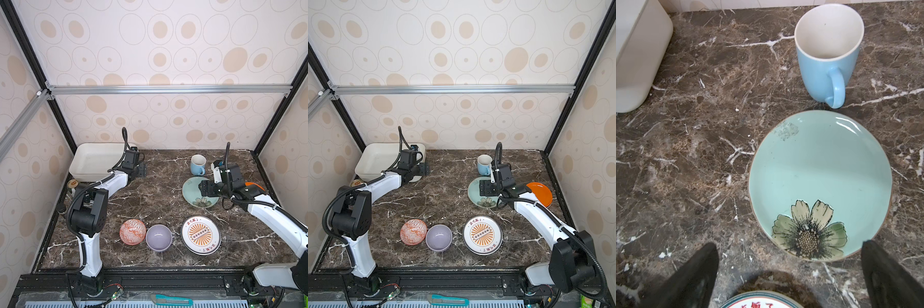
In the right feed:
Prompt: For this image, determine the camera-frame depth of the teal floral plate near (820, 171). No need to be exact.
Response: 10 inches

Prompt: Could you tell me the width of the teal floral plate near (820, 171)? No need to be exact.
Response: 8 inches

